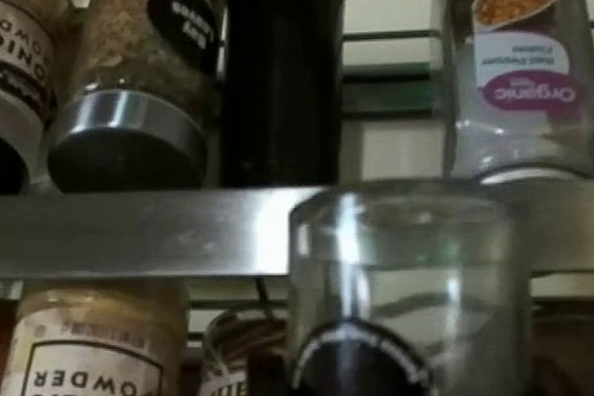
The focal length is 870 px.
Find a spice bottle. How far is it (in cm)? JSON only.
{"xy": [130, 124], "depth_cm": 22.8}
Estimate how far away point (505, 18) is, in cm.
24.8
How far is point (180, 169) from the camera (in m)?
0.239
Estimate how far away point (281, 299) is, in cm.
23.7
